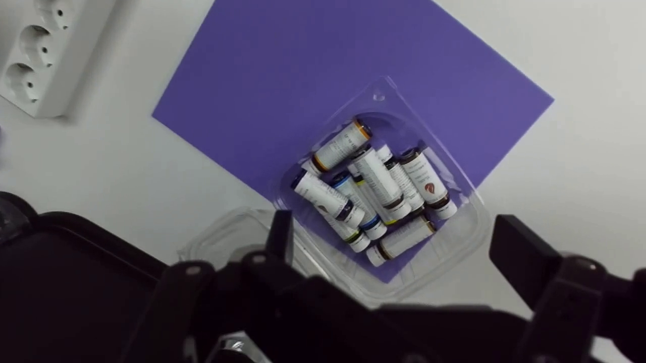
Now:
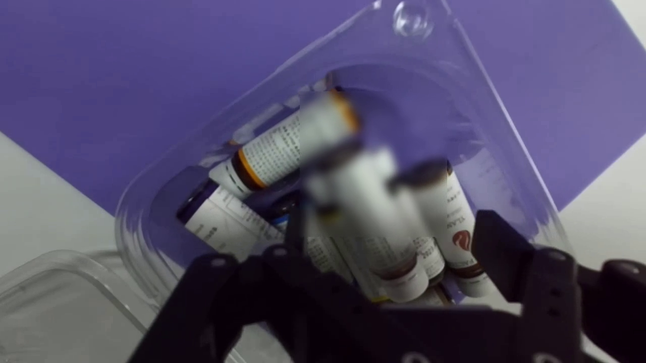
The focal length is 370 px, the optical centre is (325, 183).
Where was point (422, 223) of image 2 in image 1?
[408, 181]
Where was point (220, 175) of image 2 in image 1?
[306, 166]
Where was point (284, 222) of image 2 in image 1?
[339, 186]
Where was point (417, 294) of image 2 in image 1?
[403, 215]
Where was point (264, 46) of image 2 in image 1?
[321, 102]
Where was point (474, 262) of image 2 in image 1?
[438, 199]
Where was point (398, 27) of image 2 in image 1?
[374, 97]
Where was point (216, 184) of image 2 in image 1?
[305, 170]
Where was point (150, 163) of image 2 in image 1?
[272, 164]
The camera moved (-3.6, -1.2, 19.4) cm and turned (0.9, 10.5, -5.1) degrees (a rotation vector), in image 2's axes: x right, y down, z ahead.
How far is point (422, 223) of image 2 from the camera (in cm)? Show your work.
In image 1: (408, 181)
Lens distortion: small
With the camera's turn undone = (408, 181) rotated by (-0.9, -10.5, 5.1) degrees = (339, 191)
Parallax in x = 339 - 422 = -83 px
Pixels from centre = 339 - 325 = 14 px
Depth = (focal length · move right - pixels from centre · move ahead) / parallax = (370 · (-3.6) - 14 · 19.4) / (-83) = (-1332 - 271.6) / (-83) = -1603.6 / (-83) = 19.3 cm
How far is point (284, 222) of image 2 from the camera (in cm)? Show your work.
In image 1: (339, 186)
Lens distortion: small
With the camera's turn undone = (339, 186) rotated by (-0.9, -10.5, 5.1) degrees = (270, 190)
Parallax in y = 190 - 222 = -32 px
Pixels from centre = 190 - 183 = 7 px
Depth = (focal length · move down - pixels from centre · move ahead) / parallax = (370 · (-1.2) - 7 · 19.4) / (-32) = (-444 - 135.8) / (-32) = -579.8 / (-32) = 18.1 cm
